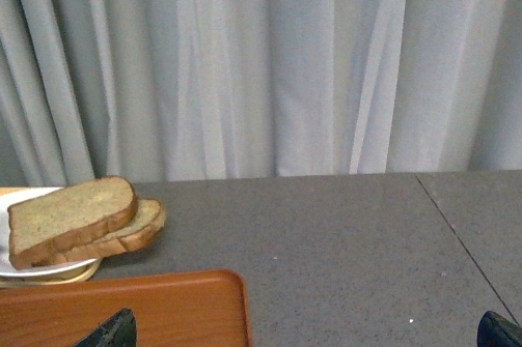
viewer distance to the slice at (76, 214) ... 47.1 cm
the slice at (76, 214) size along longest axis ... 14.4 cm
